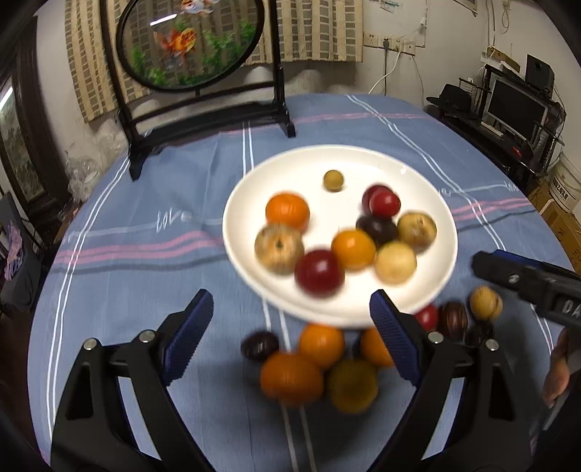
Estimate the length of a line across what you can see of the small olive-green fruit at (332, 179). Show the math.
True span ~ 2.9 cm
Edges: (331, 192), (334, 169)
Span in the image = sqrt((334 - 331)**2 + (192 - 169)**2) = 23 px
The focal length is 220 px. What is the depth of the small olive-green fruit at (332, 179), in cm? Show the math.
Depth = focal length * true span / span in the image = 220 * 2.9 / 23 = 27.7 cm
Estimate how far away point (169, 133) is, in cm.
39.8
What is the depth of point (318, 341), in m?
0.141
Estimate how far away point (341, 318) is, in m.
0.151
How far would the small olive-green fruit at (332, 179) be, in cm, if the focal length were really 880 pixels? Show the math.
Depth = focal length * true span / span in the image = 880 * 2.9 / 23 = 111.0 cm
